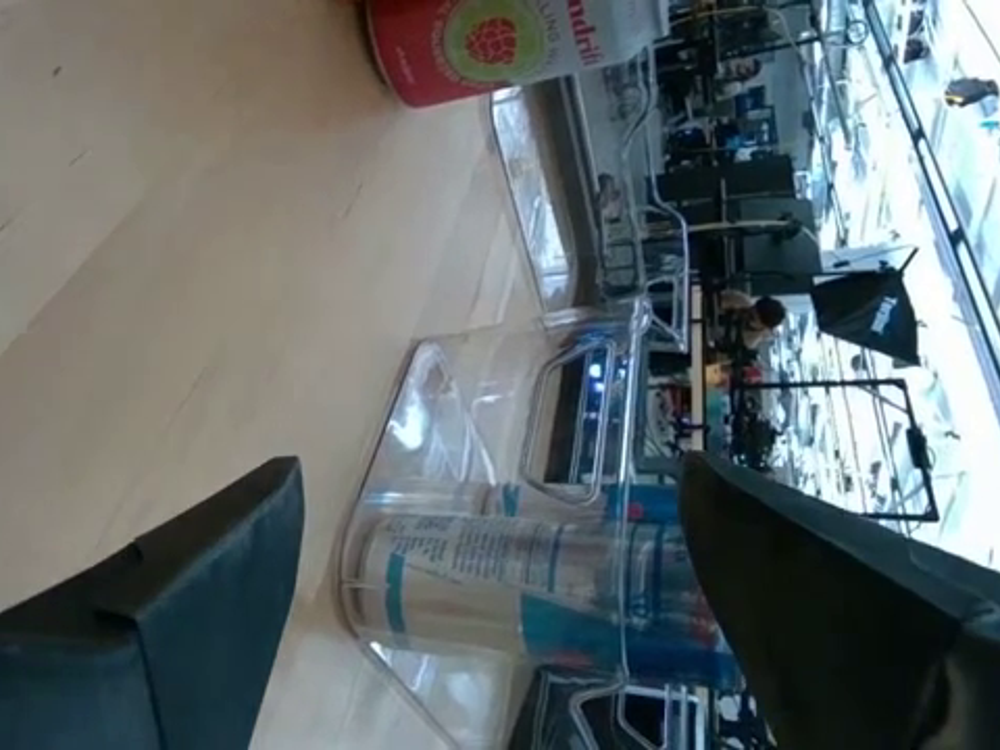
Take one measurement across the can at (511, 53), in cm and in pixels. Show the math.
Real span ≈ 10.9 cm
Edge pixels: (373, 53), (636, 53)
Apparent span = 636 − 373 = 263 px
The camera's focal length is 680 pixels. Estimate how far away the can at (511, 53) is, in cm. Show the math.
Distance from the camera = focal length × real span / apparent span = 680 × 10.9 / 263 = 28.2 cm
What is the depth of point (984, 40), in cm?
367.5
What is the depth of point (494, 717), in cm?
40.4
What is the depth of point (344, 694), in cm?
25.7
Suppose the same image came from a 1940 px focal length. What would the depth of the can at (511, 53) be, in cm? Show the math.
Distance from the camera = focal length × real span / apparent span = 1940 × 10.9 / 263 = 80.4 cm
